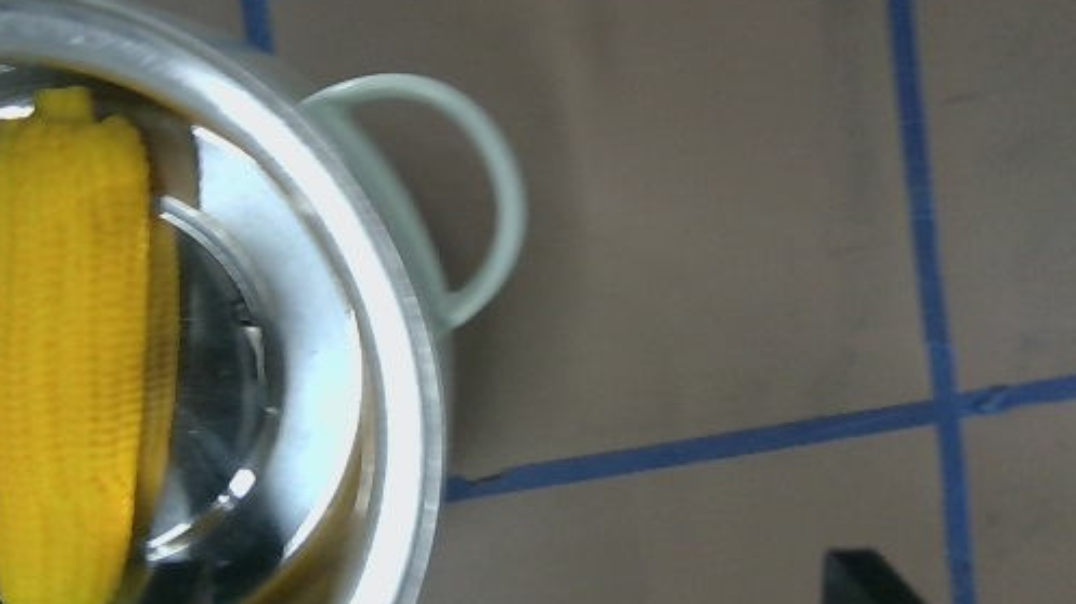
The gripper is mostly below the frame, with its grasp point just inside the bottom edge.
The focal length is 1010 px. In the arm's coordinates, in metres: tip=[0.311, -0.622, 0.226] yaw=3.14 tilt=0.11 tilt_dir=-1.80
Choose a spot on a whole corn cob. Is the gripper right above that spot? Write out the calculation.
Whole corn cob: at (72, 271)
Spot straight below the gripper: (458, 367)
Gap right in the image ≈ -0.114 m
Gap up in the image ≈ 0.045 m
Image right, in the arm's axes = (cos(yaw), sin(yaw)) = (cos(3.14), sin(3.14)) = (-1.000, 0.002)
Image up, in the arm's axes = (-sin(yaw), cos(yaw)) = (-0.002, -1.000)
Move = gap right * image right + gap up * image up = -0.114 * (-1.000, 0.002) + 0.045 * (-0.002, -1.000) = (0.114, -0.045) m
Target = tip + move = (0.311, -0.622) + (0.114, -0.045) = (0.425, -0.667) m
Length of the move = sqrt(0.114^2 + (-0.045)^2) = 0.123 m
Lined up (within 0.02 m)? 0.123 >= 0.02, so no
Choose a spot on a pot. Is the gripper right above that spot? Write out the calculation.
Pot: at (323, 310)
Spot straight below the gripper: (458, 367)
Gap right in the image ≈ -0.046 m
Gap up in the image ≈ 0.028 m
Image right, in the arm's axes = (cos(yaw), sin(yaw)) = (cos(3.14), sin(3.14)) = (-1.000, 0.002)
Image up, in the arm's axes = (-sin(yaw), cos(yaw)) = (-0.002, -1.000)
Move = gap right * image right + gap up * image up = -0.046 * (-1.000, 0.002) + 0.028 * (-0.002, -1.000) = (0.046, -0.028) m
Target = tip + move = (0.311, -0.622) + (0.046, -0.028) = (0.357, -0.650) m
Length of the move = sqrt(0.046^2 + (-0.028)^2) = 0.054 m
Lined up (within 0.02 m)? 0.054 >= 0.02, so no
